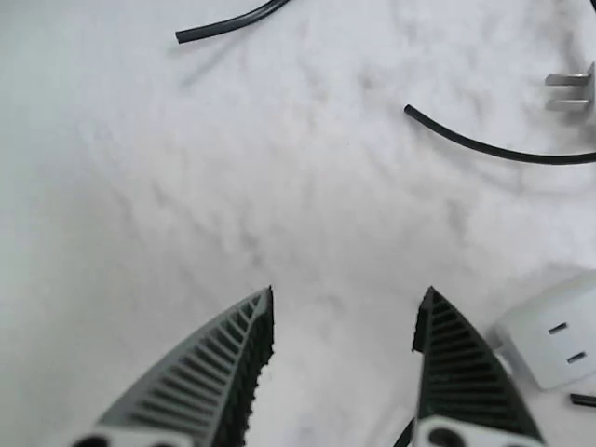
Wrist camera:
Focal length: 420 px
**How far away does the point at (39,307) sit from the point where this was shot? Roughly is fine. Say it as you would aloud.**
Two hundred twenty-two millimetres

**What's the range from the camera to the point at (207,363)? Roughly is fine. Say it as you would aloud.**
Ninety-three millimetres

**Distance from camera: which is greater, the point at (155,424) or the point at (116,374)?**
The point at (116,374)

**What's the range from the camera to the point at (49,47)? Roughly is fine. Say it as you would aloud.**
Two hundred thirty millimetres

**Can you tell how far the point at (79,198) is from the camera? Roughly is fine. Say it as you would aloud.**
Two hundred twenty-one millimetres

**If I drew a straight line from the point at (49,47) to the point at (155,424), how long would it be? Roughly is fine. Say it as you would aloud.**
Two hundred thirty-one millimetres

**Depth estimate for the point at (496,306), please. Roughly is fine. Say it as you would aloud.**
One hundred eighty millimetres

